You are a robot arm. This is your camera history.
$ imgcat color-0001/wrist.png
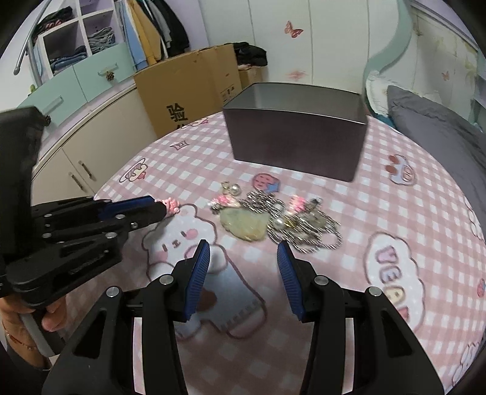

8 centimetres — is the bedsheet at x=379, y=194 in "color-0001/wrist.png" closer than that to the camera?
No.
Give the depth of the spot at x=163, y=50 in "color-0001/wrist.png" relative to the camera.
The depth is 81.1 centimetres.
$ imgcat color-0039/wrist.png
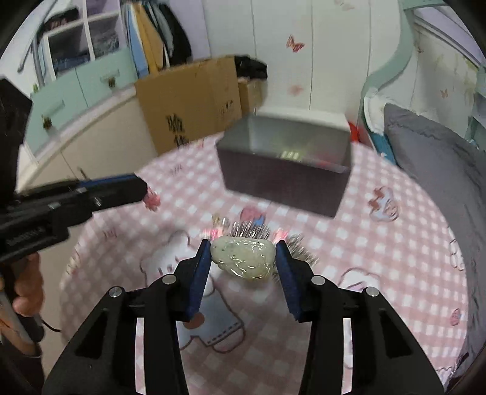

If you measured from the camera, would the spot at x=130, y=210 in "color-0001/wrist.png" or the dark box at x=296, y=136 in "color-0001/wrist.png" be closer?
The spot at x=130, y=210 in "color-0001/wrist.png", by the look of it.
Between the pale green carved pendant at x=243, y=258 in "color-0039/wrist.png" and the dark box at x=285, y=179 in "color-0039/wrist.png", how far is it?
I get 9.8 centimetres.
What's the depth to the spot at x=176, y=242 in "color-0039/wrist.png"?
That's 19.1 centimetres.
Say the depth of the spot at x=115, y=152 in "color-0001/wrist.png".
I'd say 75.4 centimetres.
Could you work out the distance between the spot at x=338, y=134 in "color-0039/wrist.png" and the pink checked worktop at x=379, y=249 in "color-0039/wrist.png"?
14.6 centimetres
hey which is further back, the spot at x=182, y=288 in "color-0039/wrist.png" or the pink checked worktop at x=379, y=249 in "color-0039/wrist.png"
My answer is the pink checked worktop at x=379, y=249 in "color-0039/wrist.png".
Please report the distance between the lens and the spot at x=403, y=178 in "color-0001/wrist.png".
Looks like 15.9 centimetres.
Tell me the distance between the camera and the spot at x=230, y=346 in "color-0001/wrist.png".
Estimated at 9.5 centimetres.
